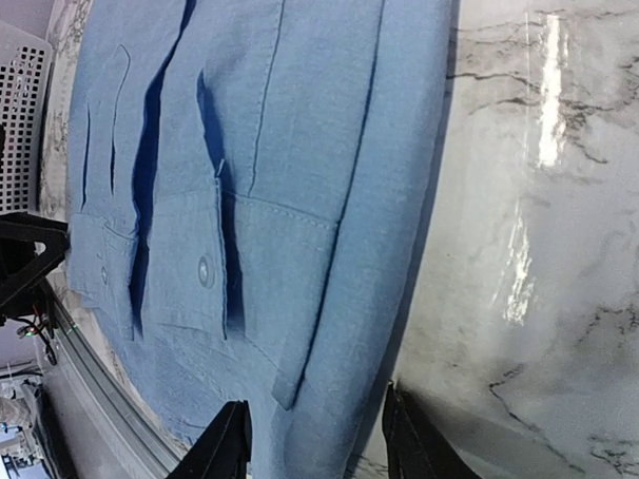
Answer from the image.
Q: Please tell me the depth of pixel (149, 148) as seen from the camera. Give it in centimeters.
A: 15.5 cm.
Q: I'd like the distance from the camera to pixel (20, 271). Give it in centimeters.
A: 19.6 cm.
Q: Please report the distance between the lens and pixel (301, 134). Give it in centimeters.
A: 9.7 cm.
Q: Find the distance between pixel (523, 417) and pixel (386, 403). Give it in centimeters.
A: 3.9 cm.
